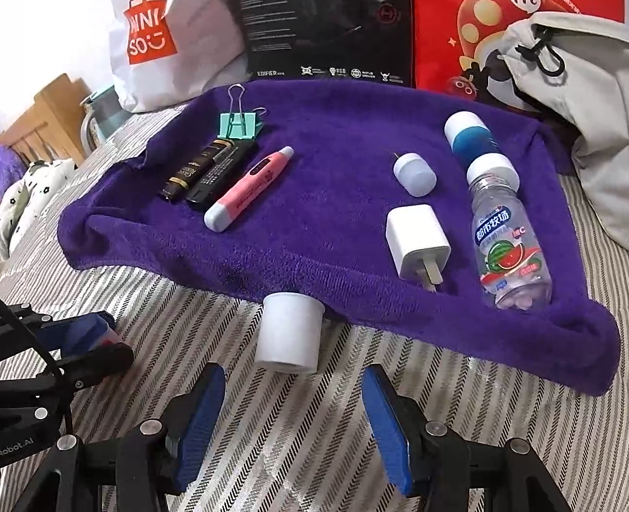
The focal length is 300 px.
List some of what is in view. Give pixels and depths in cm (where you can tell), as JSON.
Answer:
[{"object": "white charger", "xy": [416, 239], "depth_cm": 13.7}, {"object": "small white cap", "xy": [413, 173], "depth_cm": 17.8}, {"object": "grey backpack", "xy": [613, 123]}, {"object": "green binder clip", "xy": [238, 124], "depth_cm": 25.3}, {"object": "white cylinder", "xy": [287, 334], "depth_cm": 12.1}, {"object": "small bottle", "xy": [508, 249], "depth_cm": 12.5}]

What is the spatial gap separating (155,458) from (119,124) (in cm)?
57.3

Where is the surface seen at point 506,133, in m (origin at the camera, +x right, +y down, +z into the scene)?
(0.162, -0.108, 0.200)

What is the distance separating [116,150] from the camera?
33.0 centimetres

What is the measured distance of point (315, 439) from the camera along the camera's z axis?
11.5 centimetres

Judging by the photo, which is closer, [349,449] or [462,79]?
[349,449]

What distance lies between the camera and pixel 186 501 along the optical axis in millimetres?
97

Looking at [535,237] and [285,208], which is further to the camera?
[285,208]

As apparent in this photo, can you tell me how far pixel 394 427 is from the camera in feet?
0.243

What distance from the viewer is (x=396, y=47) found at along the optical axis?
0.261 metres

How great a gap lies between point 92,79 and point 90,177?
0.560 m

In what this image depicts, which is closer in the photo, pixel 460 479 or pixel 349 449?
pixel 460 479

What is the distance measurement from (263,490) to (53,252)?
307 mm

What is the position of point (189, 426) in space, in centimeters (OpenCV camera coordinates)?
(-3.5, 4.8, 6.9)

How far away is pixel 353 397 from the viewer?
125 millimetres

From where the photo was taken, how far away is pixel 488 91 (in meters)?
0.234

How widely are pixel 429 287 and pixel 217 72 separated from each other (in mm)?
379

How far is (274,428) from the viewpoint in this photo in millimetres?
120
